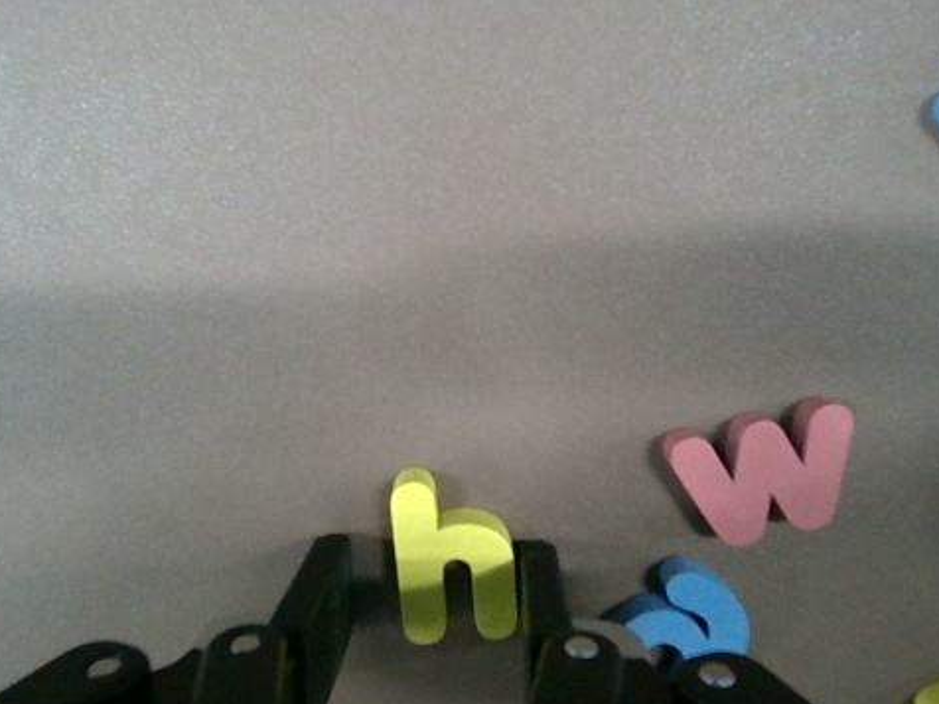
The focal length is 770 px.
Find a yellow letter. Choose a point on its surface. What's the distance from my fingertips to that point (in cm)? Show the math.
Where the fingertips would meet: pixel (435, 608), depth ≈ 16.4 cm
Yellow letter: pixel (431, 539), depth ≈ 14.8 cm
Ahead = object depth - fingertip depth = 14.8 - 16.4 = -1.6 cm
Right of the fingertips ≈ 0.0 cm
Down from the fingertips ≈ -2.0 cm
Distance = √(ahead² + right² + down²) = √((-1.6)² + 0.0² + (-2.0)²) = 2.6 cm
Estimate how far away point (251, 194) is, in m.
0.145
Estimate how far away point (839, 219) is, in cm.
14.8
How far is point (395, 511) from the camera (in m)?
0.147
